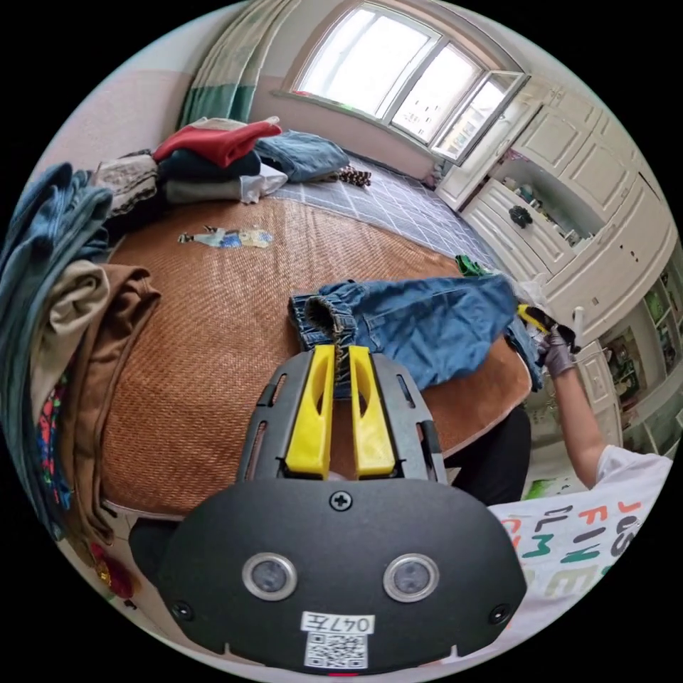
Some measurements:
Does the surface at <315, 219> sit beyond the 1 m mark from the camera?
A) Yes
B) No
B)

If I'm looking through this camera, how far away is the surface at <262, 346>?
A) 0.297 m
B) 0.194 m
A)

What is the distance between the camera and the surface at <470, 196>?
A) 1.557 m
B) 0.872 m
A)

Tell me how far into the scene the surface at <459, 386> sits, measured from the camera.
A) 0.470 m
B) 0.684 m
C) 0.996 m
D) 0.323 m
A)

